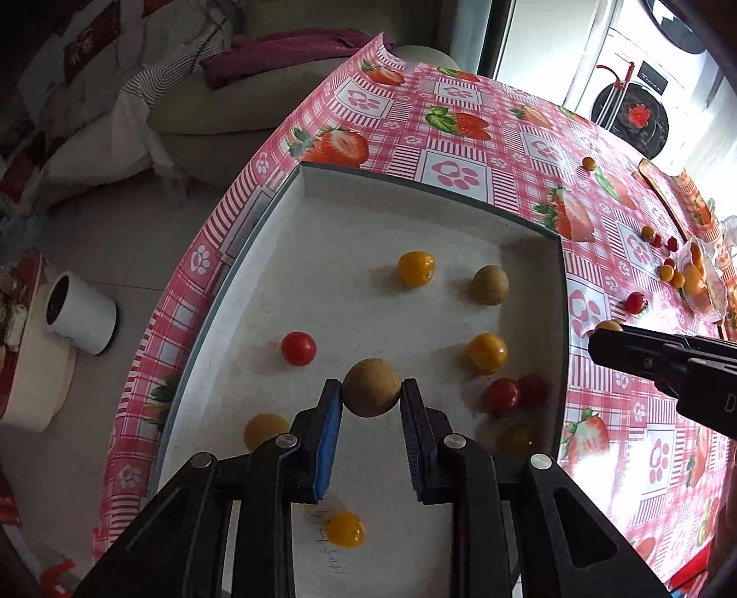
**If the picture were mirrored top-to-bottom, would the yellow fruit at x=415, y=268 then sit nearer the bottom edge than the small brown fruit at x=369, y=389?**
yes

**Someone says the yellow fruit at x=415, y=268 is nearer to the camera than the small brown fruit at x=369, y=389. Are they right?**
no

